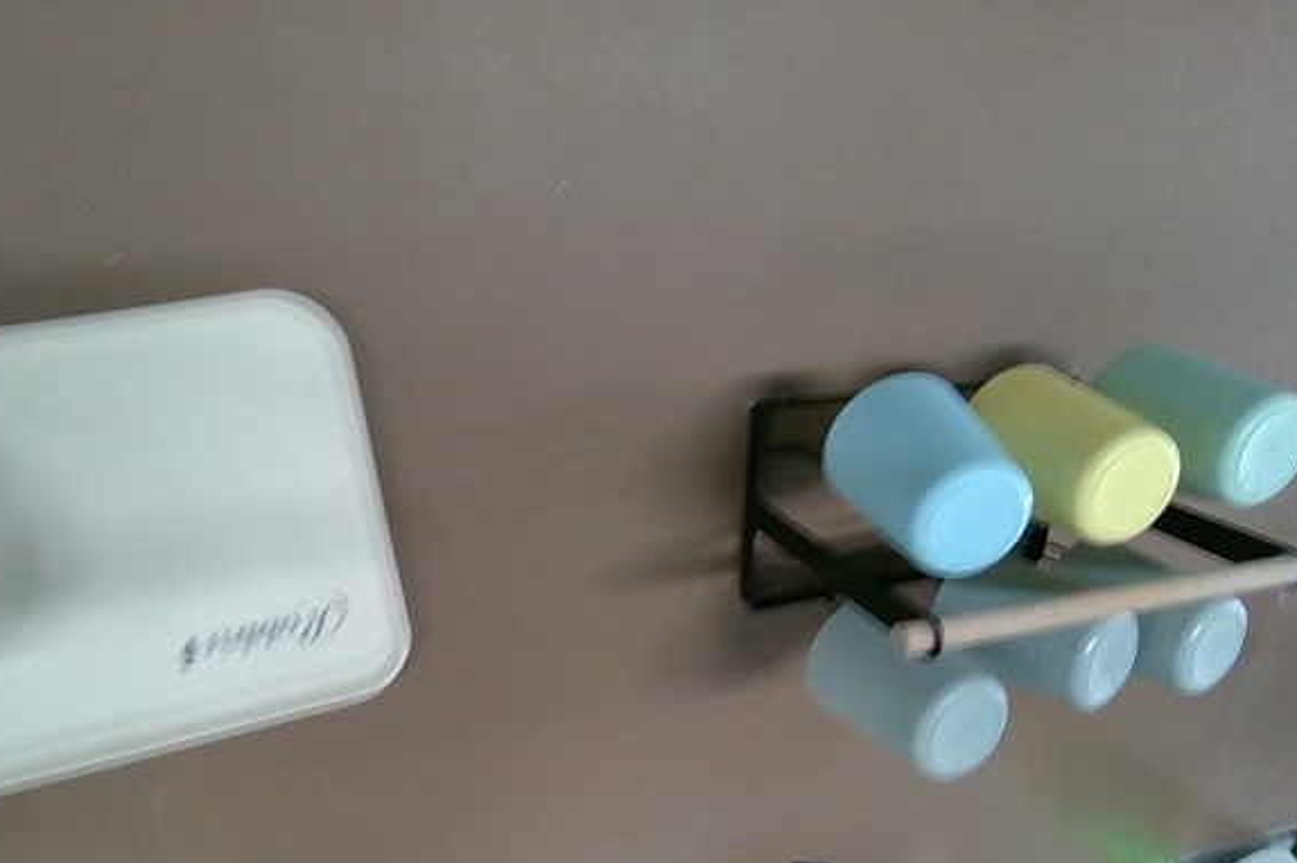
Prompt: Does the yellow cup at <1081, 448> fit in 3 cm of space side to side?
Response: No.

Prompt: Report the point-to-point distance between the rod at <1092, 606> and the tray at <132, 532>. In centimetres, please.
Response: ~45.4 cm.

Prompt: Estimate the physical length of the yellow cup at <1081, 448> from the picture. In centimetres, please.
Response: ~10.2 cm.

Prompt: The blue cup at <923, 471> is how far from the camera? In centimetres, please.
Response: ~38.3 cm.

